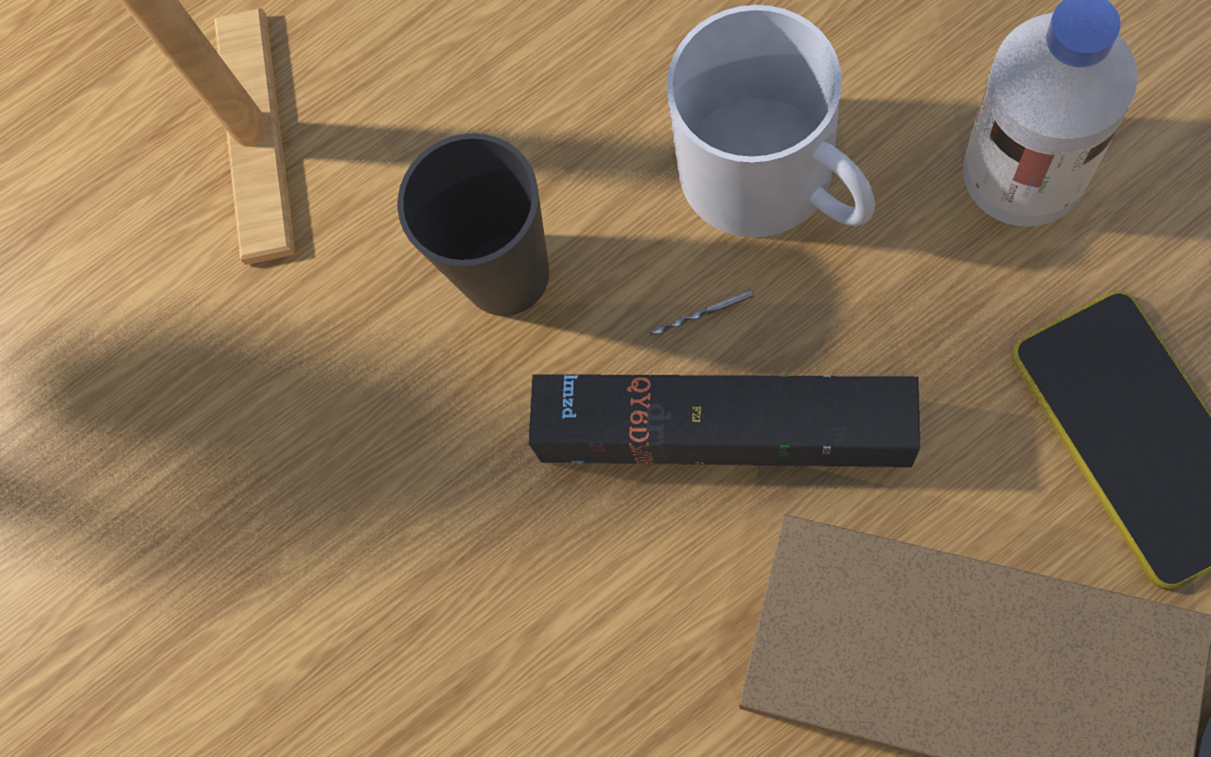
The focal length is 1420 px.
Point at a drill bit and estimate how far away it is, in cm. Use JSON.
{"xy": [705, 311], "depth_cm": 77.9}
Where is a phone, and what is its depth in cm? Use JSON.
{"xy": [1130, 430], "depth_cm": 73.1}
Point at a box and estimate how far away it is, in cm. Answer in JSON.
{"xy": [726, 419], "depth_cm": 71.9}
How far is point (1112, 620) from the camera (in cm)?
68.0
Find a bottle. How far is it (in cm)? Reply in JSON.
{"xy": [1049, 113], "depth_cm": 66.5}
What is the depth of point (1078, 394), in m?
0.74
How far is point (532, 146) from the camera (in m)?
0.82
